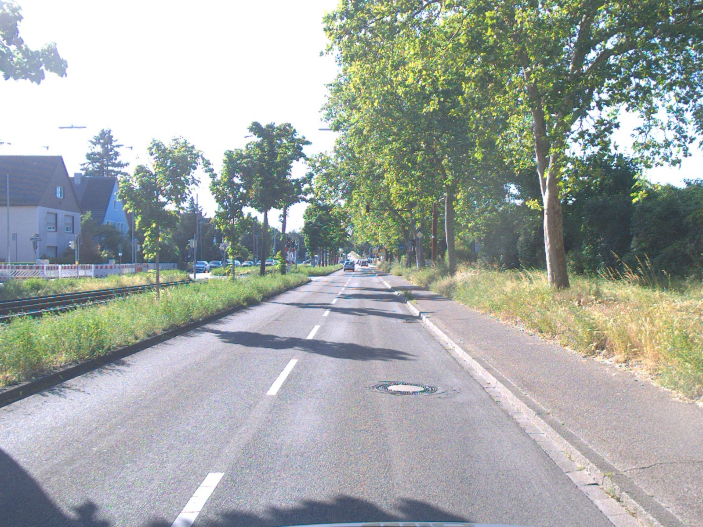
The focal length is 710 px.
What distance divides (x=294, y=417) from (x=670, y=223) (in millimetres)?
19826

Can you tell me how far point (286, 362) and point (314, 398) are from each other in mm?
2839

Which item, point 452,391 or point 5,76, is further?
point 5,76

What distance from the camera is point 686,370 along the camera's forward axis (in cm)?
765

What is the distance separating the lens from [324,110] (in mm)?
57578

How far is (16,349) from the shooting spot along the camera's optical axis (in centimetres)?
912

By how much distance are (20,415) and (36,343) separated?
2.33 meters

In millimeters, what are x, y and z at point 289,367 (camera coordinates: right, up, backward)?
(-886, -1430, -10252)

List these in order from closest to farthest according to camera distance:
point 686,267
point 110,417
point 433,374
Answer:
1. point 110,417
2. point 433,374
3. point 686,267

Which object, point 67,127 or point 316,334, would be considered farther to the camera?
point 67,127

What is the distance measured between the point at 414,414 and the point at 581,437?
1.78 m

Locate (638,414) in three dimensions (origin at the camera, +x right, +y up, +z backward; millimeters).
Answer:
(2732, -1371, -6668)

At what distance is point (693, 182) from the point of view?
25.4 meters

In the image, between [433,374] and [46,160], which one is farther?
[46,160]

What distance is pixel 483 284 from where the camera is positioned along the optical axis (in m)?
22.0

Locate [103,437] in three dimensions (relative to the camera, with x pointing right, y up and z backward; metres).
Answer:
(-2.12, -1.42, -6.17)

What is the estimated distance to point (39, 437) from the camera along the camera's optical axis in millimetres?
6178

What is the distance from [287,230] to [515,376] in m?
40.2

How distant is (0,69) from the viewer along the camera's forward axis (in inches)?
389

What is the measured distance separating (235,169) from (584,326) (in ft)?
64.0

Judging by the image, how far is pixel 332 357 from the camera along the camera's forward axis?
450 inches

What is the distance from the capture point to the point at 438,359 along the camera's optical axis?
11.5m

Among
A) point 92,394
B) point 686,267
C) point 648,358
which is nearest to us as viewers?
point 92,394
